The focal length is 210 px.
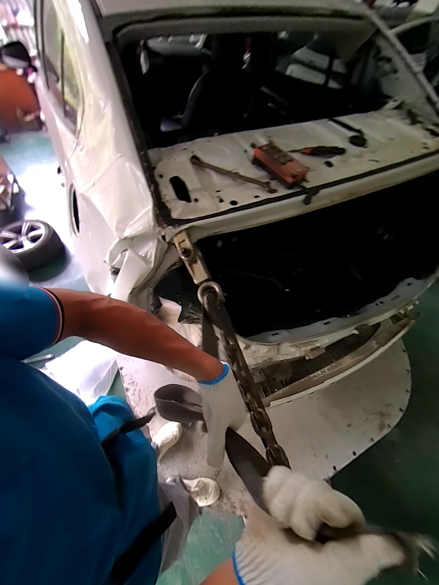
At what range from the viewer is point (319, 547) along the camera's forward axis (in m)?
0.185

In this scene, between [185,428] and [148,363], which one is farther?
[148,363]

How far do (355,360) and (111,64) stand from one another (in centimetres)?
131.2

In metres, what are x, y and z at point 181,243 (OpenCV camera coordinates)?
(-0.095, -0.117, 0.529)

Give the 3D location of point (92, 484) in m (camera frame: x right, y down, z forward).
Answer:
(-0.164, 0.248, 0.253)

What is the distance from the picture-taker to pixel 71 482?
0.740 ft

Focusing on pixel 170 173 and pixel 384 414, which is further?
pixel 384 414

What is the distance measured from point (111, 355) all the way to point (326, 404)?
174.0cm

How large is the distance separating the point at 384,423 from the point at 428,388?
1186 millimetres

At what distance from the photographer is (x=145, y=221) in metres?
0.556

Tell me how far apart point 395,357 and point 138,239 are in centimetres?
182.3

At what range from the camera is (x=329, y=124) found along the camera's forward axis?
0.873m

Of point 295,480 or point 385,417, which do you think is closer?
point 295,480

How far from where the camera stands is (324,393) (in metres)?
1.358

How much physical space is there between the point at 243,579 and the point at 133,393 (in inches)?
49.08

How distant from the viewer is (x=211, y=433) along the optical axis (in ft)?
1.012

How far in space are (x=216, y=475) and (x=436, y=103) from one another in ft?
6.272

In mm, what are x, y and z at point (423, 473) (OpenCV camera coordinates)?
(1478, 1327, 1542)

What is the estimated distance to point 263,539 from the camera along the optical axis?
0.203 meters

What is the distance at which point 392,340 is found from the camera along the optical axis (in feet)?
3.297

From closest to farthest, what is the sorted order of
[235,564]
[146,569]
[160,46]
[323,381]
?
[235,564] → [146,569] → [323,381] → [160,46]

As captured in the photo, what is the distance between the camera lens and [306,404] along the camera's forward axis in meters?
1.338

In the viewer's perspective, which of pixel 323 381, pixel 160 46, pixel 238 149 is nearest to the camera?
pixel 238 149
